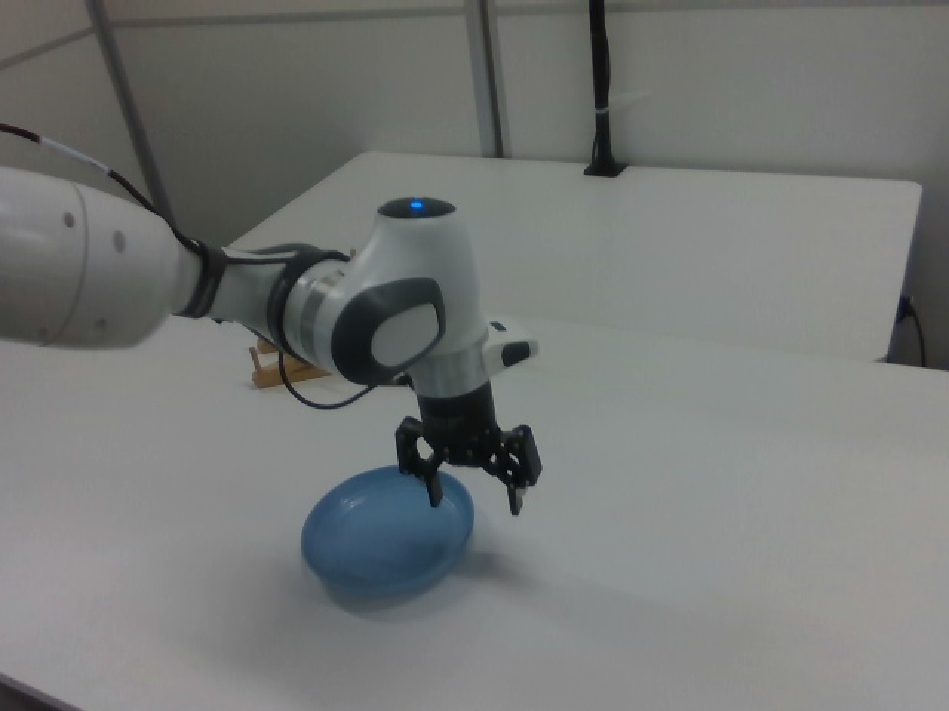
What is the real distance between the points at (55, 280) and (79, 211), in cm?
4.7
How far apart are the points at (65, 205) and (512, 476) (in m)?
0.506
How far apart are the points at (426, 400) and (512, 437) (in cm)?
9.6
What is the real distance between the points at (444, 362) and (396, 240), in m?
0.126
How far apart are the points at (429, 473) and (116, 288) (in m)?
0.445
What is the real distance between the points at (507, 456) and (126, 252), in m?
0.465
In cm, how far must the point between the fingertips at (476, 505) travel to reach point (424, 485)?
6.0
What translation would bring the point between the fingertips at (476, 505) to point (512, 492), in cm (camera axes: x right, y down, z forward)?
3.6, -2.1, -4.3
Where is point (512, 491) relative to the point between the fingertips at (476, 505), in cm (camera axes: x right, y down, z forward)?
3.6, -2.2, -4.4
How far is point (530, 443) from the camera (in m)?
0.894
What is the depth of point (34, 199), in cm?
53.8
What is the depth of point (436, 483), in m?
0.964
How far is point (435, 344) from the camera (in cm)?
80.6
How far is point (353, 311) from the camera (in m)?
0.720
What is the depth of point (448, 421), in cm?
85.8
